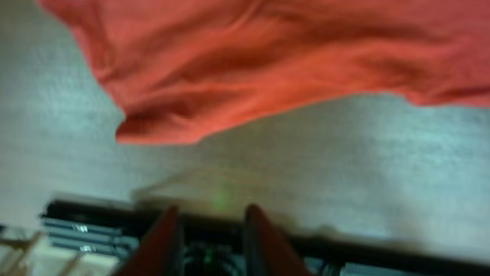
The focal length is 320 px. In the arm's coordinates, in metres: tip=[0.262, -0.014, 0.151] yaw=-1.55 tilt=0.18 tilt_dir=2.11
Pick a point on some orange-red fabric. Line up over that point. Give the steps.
Orange-red fabric: at (220, 46)
Spot straight below the gripper: (250, 42)
Error right in the picture ≈ -0.021 m
Error up in the picture ≈ -0.004 m
Picture right, in the arm's axes = (cos(yaw), sin(yaw)) = (cos(-1.55), sin(-1.55)) = (0.021, -1.000)
Picture up, in the arm's axes = (-sin(yaw), cos(yaw)) = (1.000, 0.021)
Move = error right × picture right + error up × picture up = -0.021 × (0.021, -1.000) + (-0.004) × (1.000, 0.021) = (-0.004, 0.021) m
New position = tip + move = (0.262, -0.014) + (-0.004, 0.021) = (0.258, 0.007) m
Distance to move = √((-0.004)² + 0.021²) = 0.021 m
Lined up to begin with (within 0.02 m)? 0.021 ≥ 0.02, so no
